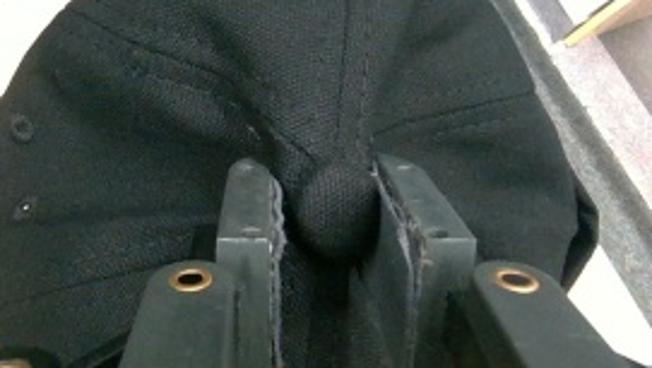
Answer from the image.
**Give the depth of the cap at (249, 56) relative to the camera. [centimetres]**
about 11.0 centimetres

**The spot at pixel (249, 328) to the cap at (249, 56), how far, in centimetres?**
about 5.8 centimetres

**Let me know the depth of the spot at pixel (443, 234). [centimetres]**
about 7.9 centimetres

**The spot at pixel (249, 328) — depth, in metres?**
about 0.078 metres

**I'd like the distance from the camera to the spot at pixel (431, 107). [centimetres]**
about 13.2 centimetres

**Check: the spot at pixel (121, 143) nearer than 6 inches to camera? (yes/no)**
yes

